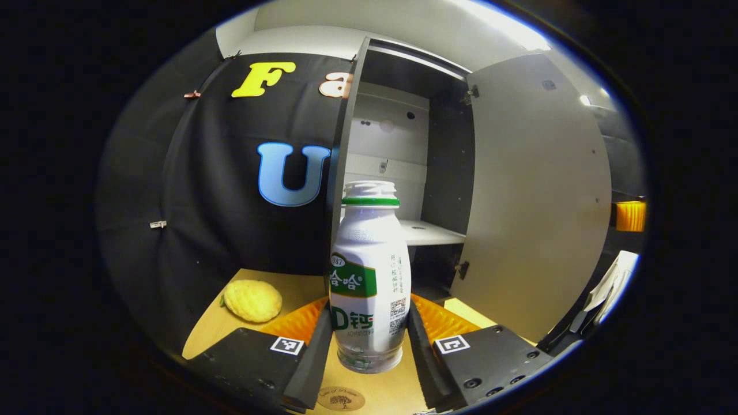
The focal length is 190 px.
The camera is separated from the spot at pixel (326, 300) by 13.1 centimetres.
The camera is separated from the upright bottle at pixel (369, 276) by 10.2 centimetres.
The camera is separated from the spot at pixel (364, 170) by 64.2 centimetres.
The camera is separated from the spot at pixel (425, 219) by 68.2 centimetres.
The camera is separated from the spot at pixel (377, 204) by 10.9 centimetres.
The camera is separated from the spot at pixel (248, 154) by 63.5 centimetres.
